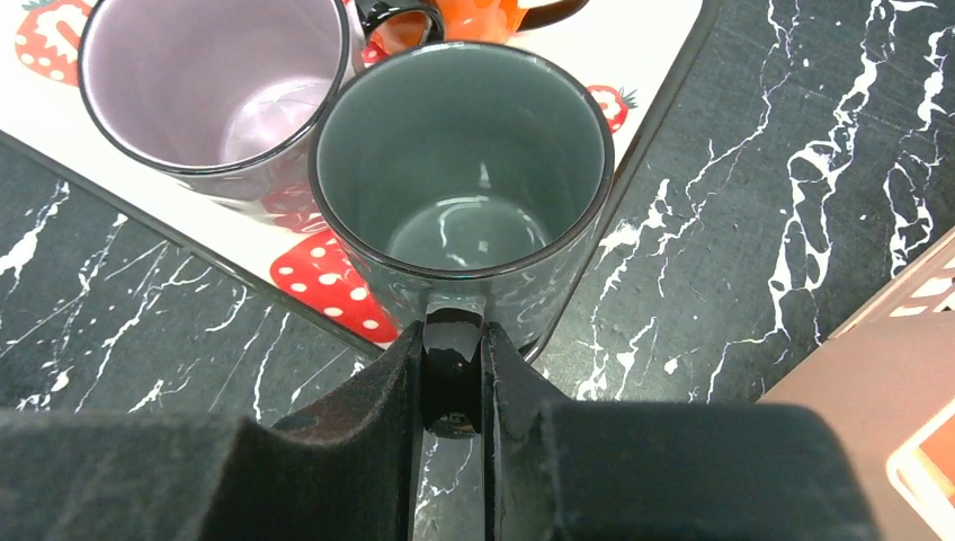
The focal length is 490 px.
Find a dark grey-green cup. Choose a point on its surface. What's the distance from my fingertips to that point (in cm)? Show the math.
Where the fingertips would meet: at (452, 333), depth ≈ 14.9 cm
Dark grey-green cup: at (462, 160), depth ≈ 18.0 cm
Ahead = object depth − fingertip depth = 18.0 − 14.9 = 3.1 cm
Right of the fingertips ≈ 0.2 cm
Down from the fingertips ≈ -6.0 cm
Distance = √(ahead² + right² + down²) = √(3.1² + 0.2² + (-6.0)²) = 6.8 cm
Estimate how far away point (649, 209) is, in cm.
24.0
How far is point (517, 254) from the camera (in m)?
0.180
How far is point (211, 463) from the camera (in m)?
0.037
